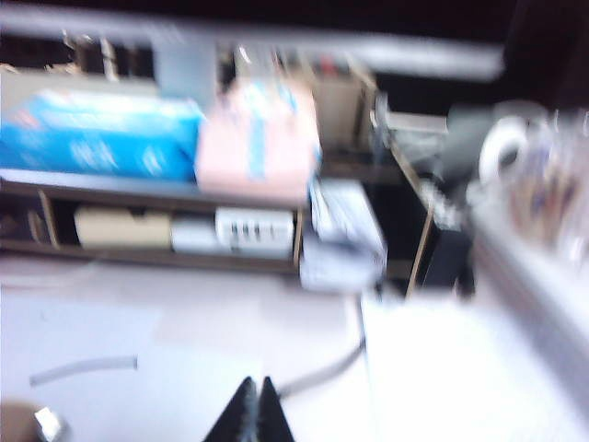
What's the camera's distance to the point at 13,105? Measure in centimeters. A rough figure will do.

Approx. 58 cm.

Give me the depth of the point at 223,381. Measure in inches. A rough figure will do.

Approx. 14 in.

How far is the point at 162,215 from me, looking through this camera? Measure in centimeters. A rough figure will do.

Approx. 44 cm.

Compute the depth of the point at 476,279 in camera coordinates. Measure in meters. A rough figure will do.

Approx. 0.52 m.

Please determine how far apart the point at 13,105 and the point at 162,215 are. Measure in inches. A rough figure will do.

Approx. 13 in.

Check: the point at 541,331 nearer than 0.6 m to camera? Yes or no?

Yes.

